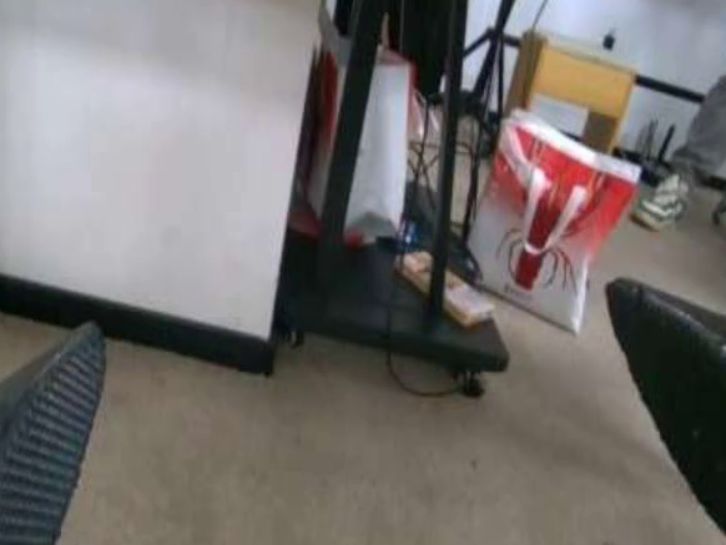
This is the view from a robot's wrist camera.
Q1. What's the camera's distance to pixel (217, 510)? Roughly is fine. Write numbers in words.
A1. Seventy-four centimetres

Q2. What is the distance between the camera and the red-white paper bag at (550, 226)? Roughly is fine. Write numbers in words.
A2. One hundred thirty-seven centimetres

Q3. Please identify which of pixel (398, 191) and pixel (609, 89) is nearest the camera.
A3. Pixel (398, 191)

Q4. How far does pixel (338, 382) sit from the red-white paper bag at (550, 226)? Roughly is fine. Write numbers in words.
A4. Sixty-one centimetres

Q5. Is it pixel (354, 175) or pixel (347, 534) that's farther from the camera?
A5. Pixel (354, 175)

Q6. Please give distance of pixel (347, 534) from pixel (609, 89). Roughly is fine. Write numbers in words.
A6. One hundred eighty-two centimetres

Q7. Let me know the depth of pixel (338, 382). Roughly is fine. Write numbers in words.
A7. One hundred two centimetres

